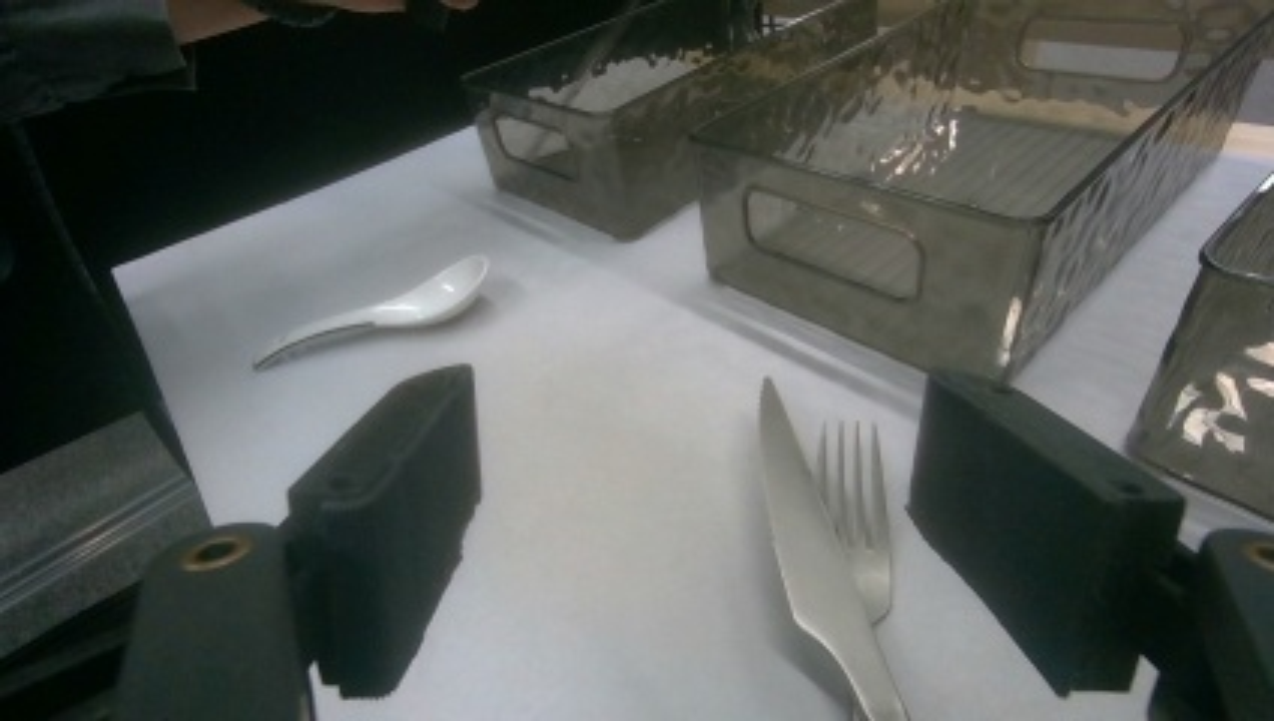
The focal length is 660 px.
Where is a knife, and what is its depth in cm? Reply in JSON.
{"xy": [824, 599], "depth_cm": 18.2}
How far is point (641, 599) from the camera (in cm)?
20.7
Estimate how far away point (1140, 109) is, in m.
0.373
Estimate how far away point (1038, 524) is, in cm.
7.5
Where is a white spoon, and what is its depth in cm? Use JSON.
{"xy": [437, 301], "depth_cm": 35.0}
